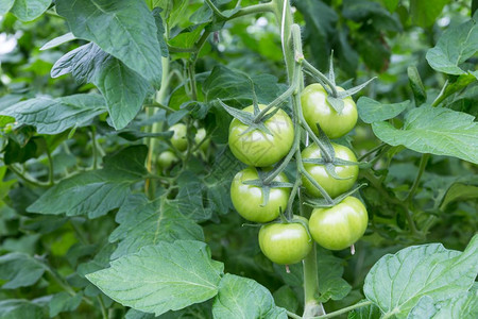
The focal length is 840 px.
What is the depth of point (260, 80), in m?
0.91
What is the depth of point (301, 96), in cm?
76.5
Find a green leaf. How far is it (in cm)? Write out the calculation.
Pixel: (95, 187)
Edges: (30, 212), (143, 163)
Apparent size = sqrt((143 - 30)**2 + (212 - 163)**2) = 123 px
Physical size ~ 14.2 cm
Distance = focal length * physical size / apparent size = 840 * 14.2 / 123 = 97.0 cm
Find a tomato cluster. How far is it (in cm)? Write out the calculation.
Pixel: (316, 169)
Edges: (303, 90), (303, 258)
Apparent size = 258 - 90 = 168 px
Physical size ~ 15.0 cm
Distance = focal length * physical size / apparent size = 840 * 15.0 / 168 = 75.0 cm
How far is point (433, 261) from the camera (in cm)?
73.0
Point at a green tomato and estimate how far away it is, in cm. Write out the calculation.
Pixel: (260, 140)
Edges: (231, 148), (293, 131)
Apparent size = sqrt((293 - 231)**2 + (148 - 131)**2) = 64 px
Physical size ~ 5.7 cm
Distance = focal length * physical size / apparent size = 840 * 5.7 / 64 = 74.8 cm
